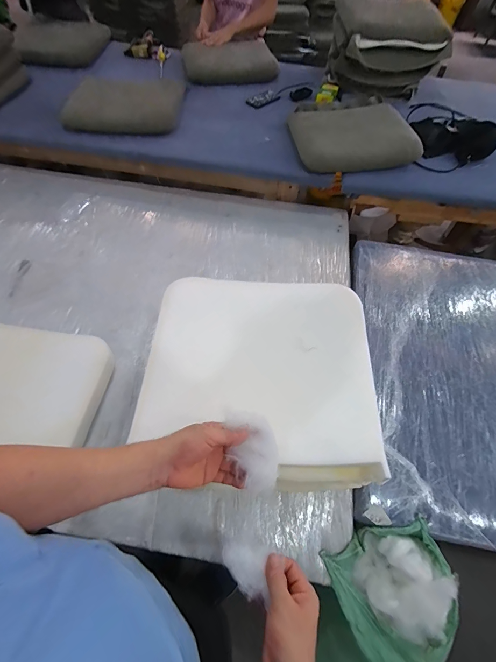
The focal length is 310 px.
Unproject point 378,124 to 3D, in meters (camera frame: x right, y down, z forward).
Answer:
(0.461, -0.727, 1.098)

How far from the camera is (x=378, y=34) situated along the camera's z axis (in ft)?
4.04

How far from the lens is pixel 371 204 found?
47.23 inches

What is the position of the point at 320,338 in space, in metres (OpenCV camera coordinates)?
(0.149, 0.016, 0.644)

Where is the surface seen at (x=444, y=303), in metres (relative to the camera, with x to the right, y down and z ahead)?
(0.633, -0.089, 1.004)

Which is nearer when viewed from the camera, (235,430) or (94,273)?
(235,430)

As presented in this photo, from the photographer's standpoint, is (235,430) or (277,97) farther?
(277,97)

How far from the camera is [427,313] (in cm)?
97.9

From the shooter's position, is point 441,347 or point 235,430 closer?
point 235,430

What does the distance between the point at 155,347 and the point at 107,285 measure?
1.656 feet

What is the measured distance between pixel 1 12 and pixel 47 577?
281.4 cm

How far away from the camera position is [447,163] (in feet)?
3.87

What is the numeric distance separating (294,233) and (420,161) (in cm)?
53.4

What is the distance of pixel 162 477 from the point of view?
42.6cm

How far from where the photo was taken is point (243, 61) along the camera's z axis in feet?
4.74

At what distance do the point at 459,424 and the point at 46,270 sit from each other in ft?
4.31

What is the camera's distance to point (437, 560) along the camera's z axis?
2.131 feet

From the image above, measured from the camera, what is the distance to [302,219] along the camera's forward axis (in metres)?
1.20

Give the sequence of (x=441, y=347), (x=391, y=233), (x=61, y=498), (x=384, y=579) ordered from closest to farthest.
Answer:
(x=61, y=498) < (x=384, y=579) < (x=441, y=347) < (x=391, y=233)

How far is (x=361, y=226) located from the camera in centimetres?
127.9

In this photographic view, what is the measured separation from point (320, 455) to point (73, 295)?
2.917 ft

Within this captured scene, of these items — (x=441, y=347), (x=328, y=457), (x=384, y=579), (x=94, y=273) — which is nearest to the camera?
(x=328, y=457)

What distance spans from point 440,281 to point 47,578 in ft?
3.91
